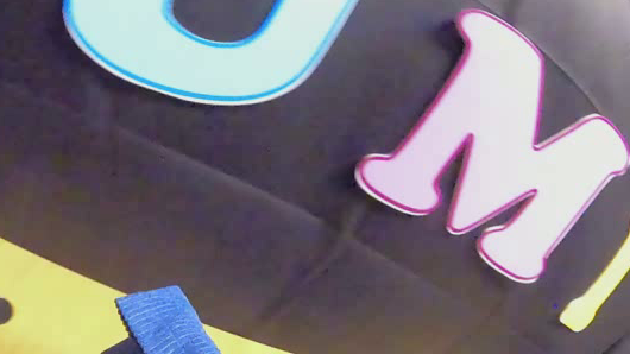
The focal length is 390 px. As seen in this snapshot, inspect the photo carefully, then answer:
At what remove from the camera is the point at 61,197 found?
1.319 feet

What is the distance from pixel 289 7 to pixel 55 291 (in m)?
0.51

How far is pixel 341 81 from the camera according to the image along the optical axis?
0.40 metres

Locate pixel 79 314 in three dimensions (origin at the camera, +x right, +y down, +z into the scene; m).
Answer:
(-0.311, 0.202, 0.402)

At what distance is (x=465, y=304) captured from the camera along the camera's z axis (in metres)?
0.55

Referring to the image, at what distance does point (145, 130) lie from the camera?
0.39 meters

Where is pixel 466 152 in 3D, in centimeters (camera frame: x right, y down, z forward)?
(18.7, -4.0, 44.2)

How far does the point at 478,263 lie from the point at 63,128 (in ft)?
1.92

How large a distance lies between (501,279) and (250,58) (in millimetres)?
498

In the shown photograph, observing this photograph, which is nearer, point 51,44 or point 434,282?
point 51,44

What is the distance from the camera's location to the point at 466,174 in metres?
0.45

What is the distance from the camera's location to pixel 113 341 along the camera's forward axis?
0.40 metres

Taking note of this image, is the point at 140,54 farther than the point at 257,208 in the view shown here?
No

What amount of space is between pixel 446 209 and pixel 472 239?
7.3cm

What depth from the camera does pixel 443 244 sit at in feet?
1.61

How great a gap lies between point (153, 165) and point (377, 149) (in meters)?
0.25

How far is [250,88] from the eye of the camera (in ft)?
1.26

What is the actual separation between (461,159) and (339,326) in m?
0.33

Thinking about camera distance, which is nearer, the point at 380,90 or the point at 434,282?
the point at 380,90

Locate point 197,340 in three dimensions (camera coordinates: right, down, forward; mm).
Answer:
(-51, 84, 150)

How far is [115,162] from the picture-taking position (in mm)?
395
